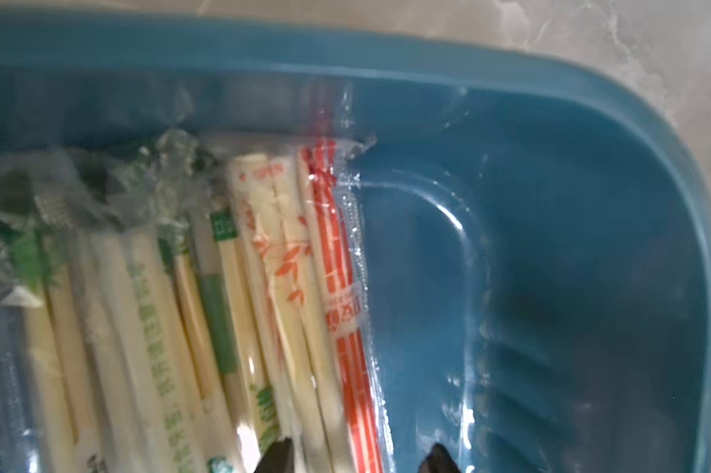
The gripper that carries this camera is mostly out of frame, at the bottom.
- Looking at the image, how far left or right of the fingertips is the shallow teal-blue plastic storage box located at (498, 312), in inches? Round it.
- In the left-right direction, the shallow teal-blue plastic storage box located at (498, 312) is displaced from the claw by 2 inches to the right.
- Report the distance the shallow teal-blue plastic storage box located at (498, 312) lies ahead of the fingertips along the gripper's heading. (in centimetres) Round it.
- The forward distance from the fingertips along the tool axis to the shallow teal-blue plastic storage box located at (498, 312) is 4 centimetres.
